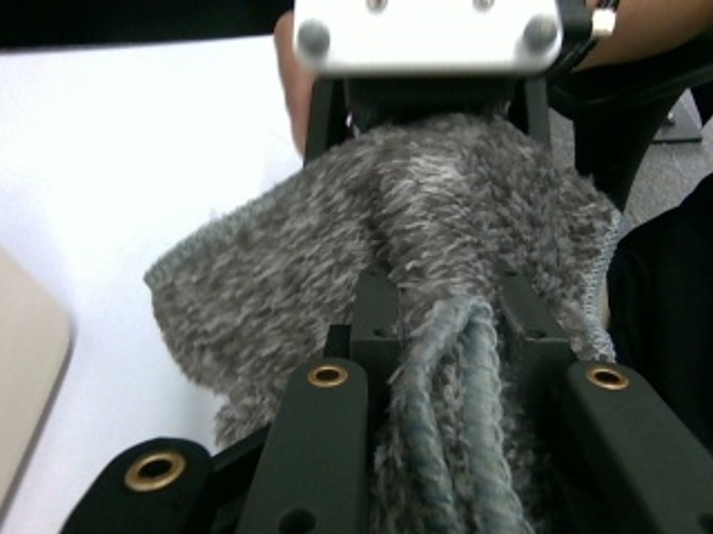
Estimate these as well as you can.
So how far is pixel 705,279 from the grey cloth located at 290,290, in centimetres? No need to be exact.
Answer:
roughly 37 cm
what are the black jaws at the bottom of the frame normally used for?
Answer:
gripping and holding objects
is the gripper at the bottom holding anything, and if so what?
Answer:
Yes, it has a fuzzy grey cloth with blue-grey stitched edges between its fingers.
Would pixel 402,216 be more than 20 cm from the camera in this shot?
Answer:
no
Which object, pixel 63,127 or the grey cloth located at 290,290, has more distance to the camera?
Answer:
pixel 63,127
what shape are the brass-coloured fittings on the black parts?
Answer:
They're round rings with a hole in the middle.
